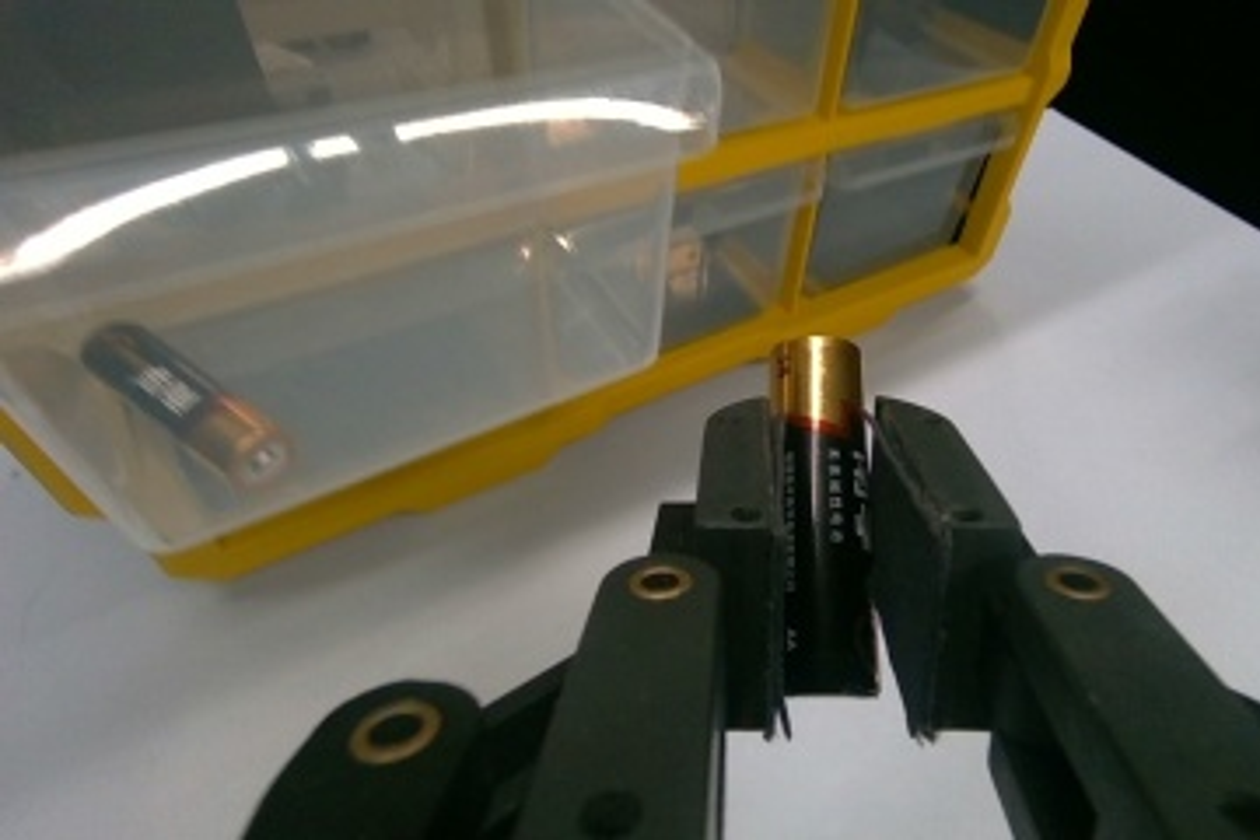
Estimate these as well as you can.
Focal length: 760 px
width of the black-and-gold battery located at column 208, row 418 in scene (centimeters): 1
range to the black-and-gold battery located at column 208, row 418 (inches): 5
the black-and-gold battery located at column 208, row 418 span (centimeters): 4
